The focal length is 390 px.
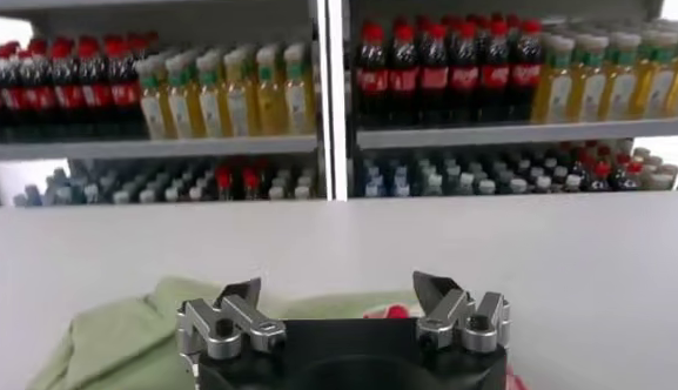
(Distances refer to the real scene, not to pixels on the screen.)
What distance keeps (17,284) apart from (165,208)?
0.15m

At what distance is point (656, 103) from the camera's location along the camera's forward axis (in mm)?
929

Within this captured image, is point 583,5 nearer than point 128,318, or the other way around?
point 128,318

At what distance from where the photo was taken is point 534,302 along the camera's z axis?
0.939 feet

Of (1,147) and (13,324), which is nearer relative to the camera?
(13,324)

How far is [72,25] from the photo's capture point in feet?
3.91

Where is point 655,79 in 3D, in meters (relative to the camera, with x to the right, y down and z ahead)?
(0.721, -0.264, 0.903)

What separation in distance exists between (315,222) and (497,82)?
71.2 centimetres

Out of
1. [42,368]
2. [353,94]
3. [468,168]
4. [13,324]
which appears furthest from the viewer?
[468,168]

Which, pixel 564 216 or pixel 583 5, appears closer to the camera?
pixel 564 216

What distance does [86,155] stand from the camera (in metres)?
0.98

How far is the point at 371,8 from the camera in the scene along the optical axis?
113.9 centimetres

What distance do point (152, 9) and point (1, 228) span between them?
38.44 inches

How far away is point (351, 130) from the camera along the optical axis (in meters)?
0.89

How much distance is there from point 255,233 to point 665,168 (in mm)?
1140

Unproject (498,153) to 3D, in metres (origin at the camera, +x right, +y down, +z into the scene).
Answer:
(0.492, -0.128, 1.211)

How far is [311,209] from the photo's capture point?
42.9 cm

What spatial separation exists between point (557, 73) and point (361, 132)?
472mm

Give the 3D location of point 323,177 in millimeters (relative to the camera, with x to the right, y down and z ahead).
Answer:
(-36, -39, 917)

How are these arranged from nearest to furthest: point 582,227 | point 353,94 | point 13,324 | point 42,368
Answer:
point 42,368 → point 13,324 → point 582,227 → point 353,94

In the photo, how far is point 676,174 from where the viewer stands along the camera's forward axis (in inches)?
40.30

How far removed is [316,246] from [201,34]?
1.07 metres

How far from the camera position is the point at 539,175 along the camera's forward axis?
1040 millimetres
